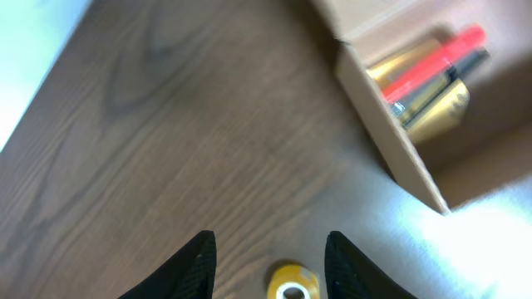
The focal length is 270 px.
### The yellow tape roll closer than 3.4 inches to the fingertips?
nope

